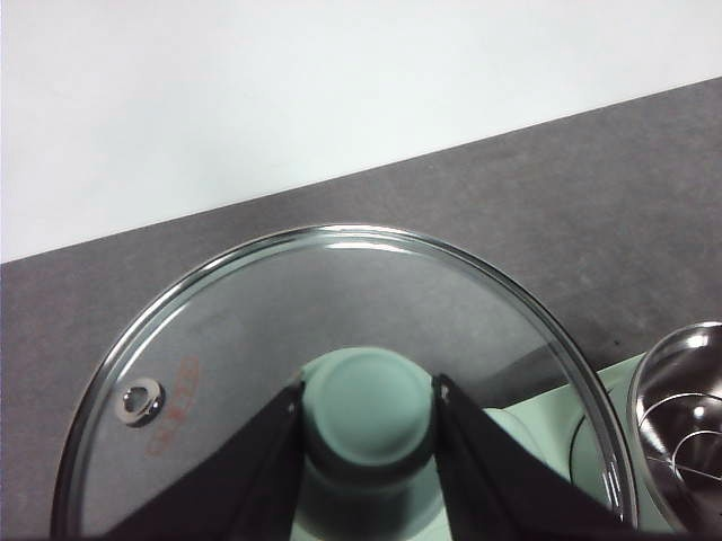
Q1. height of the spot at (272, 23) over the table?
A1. It's 7 inches up.

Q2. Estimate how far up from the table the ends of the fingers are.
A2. The drop is 11 inches.

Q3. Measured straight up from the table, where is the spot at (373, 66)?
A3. It's 5 inches up.

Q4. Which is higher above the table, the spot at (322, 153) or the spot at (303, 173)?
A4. It's the spot at (322, 153).

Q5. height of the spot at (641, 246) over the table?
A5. Its height is 0 inches.

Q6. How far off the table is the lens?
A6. The camera is at 16 inches.

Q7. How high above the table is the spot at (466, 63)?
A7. Its height is 4 inches.

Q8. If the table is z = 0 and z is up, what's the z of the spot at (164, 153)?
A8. It's 3 inches up.

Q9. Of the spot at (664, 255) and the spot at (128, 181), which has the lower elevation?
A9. It's the spot at (664, 255).

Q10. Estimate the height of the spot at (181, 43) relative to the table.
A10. Its height is 7 inches.

